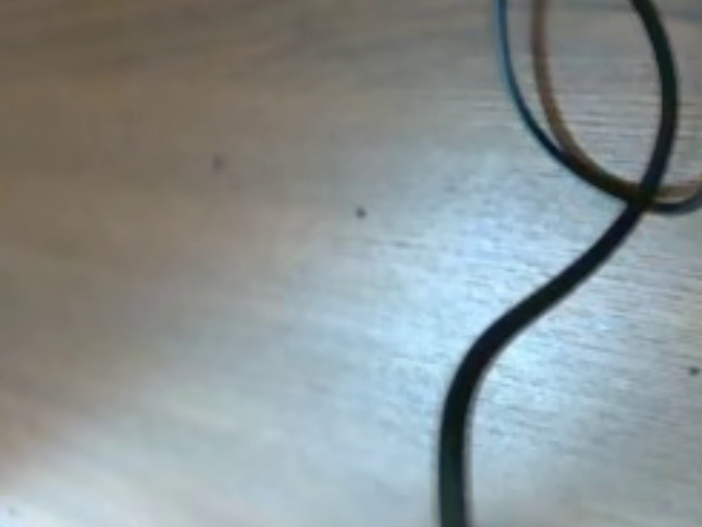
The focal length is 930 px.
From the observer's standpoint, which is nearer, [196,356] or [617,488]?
[617,488]

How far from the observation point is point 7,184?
1.601 ft

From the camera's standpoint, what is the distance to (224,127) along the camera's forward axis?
0.344 meters

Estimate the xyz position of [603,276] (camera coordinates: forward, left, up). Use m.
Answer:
(0.252, -0.070, -0.004)

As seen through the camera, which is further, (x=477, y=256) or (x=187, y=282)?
(x=187, y=282)

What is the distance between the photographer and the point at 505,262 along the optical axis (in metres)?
0.276

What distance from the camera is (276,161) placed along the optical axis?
33.1cm

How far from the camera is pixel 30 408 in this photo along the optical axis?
0.626 meters

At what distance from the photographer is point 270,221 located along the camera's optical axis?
351mm

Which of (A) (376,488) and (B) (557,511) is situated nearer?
(B) (557,511)

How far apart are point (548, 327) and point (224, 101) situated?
13.9 centimetres

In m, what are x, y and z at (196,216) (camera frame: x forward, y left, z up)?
(0.384, 0.058, 0.018)

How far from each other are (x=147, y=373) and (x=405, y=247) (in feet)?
0.726

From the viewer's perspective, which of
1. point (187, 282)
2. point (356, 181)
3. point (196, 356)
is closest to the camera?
point (356, 181)

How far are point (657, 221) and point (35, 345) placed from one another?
1.378 ft

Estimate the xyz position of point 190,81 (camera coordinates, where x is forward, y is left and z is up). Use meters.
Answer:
(0.344, 0.053, 0.063)

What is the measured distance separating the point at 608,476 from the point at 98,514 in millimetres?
435

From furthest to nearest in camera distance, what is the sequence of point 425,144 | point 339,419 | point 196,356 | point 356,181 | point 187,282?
point 196,356 → point 187,282 → point 339,419 → point 356,181 → point 425,144

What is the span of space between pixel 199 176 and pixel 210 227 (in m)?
0.023

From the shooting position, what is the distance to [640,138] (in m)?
0.223

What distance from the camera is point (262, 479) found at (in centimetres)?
45.7

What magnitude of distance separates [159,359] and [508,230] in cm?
24.8

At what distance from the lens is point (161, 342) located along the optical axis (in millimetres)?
460
